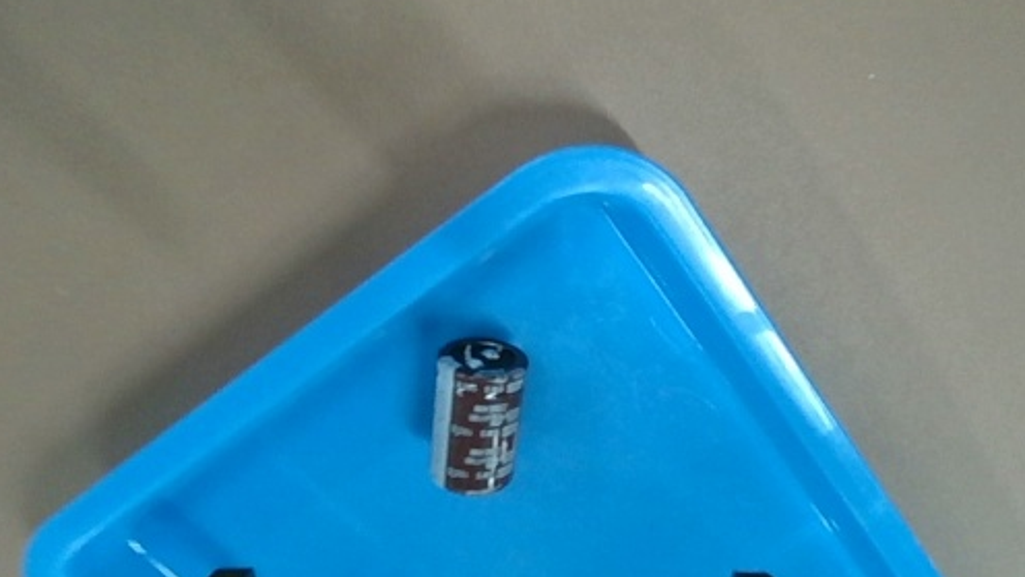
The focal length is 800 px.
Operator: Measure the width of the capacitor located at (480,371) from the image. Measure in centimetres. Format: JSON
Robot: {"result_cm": 2.7}
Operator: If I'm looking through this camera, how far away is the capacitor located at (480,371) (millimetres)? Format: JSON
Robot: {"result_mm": 254}
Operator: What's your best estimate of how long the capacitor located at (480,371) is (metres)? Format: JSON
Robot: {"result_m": 0.051}
